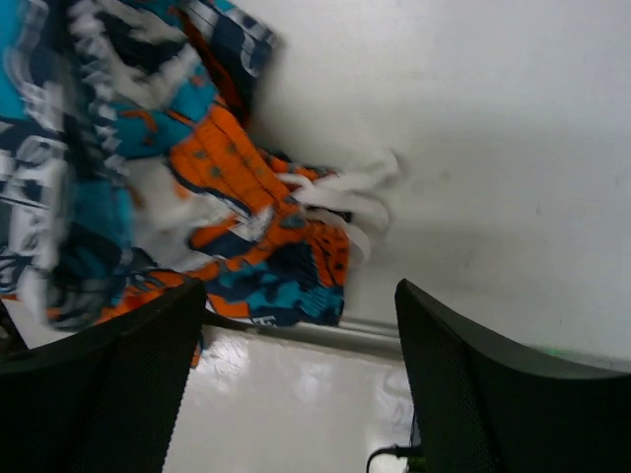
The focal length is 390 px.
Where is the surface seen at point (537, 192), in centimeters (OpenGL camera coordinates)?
(11.1, 2.5, -19.1)

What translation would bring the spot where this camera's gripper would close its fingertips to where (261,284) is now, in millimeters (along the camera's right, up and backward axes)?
(-28, -10, -97)

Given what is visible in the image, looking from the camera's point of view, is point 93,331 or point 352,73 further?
point 352,73

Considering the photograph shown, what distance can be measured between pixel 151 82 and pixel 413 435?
0.978ft

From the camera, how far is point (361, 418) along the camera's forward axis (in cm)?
31.1

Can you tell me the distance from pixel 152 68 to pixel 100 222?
7.3 cm

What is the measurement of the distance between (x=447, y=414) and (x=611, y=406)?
52mm

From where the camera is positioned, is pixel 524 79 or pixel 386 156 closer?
pixel 524 79

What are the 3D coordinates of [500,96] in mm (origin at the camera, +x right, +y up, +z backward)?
(85, 67, -176)

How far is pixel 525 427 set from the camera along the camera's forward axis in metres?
0.059

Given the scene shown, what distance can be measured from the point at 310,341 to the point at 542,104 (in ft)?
0.695

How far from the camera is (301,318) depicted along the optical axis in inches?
9.95

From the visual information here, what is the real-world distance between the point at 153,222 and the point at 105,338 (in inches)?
3.43

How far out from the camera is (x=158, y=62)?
0.173 m

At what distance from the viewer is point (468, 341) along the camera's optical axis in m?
0.086

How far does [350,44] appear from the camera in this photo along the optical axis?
0.604ft

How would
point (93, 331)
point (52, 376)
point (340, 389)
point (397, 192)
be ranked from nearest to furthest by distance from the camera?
1. point (52, 376)
2. point (93, 331)
3. point (397, 192)
4. point (340, 389)

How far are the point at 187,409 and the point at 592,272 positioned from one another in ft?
1.188

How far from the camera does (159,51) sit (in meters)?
0.176

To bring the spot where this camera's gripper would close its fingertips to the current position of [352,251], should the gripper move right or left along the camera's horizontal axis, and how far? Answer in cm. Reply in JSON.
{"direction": "right", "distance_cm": 2.7}

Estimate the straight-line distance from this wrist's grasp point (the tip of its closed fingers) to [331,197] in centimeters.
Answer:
5.1

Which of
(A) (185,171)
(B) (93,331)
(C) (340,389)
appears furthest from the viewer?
(C) (340,389)

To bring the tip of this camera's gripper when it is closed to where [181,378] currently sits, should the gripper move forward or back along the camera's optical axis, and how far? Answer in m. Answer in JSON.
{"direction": "back", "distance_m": 0.025}

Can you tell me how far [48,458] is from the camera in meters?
0.067

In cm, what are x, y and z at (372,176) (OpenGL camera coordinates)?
(2.7, 3.2, -18.6)

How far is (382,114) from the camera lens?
0.642 feet
